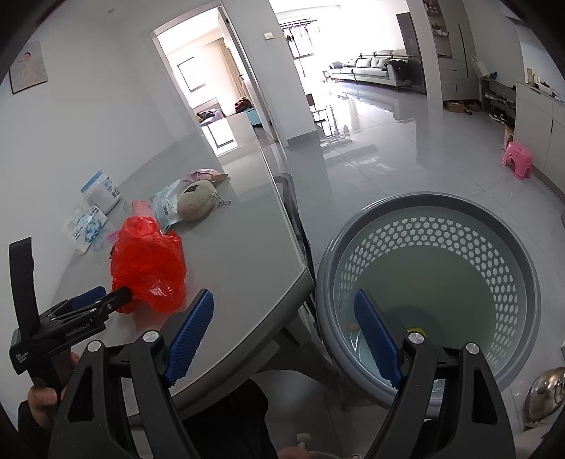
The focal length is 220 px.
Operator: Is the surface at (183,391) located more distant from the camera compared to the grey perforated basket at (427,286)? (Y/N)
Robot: N
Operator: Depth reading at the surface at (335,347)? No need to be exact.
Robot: 157 mm
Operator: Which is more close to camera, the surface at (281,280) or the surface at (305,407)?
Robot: the surface at (281,280)
